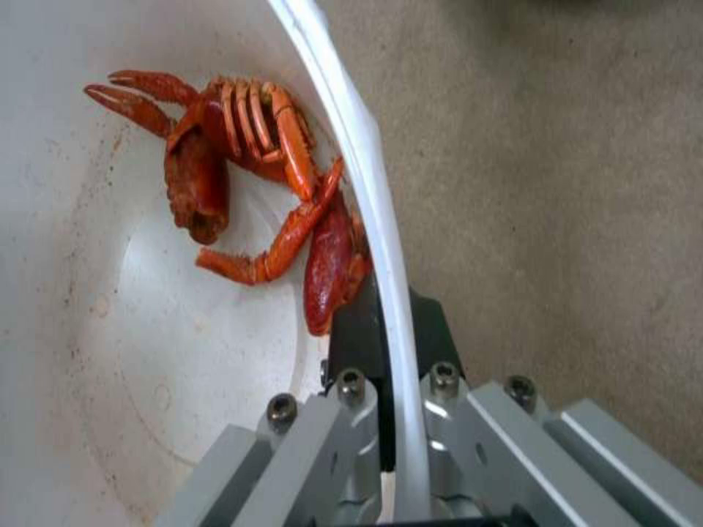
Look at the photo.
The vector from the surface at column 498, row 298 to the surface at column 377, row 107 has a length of 16.4 inches.
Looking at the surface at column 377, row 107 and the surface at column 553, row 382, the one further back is the surface at column 377, row 107.
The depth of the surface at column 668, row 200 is 21.5 inches.
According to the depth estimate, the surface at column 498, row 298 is 27.9 inches from the camera.
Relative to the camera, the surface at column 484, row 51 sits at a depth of 26.8 inches.
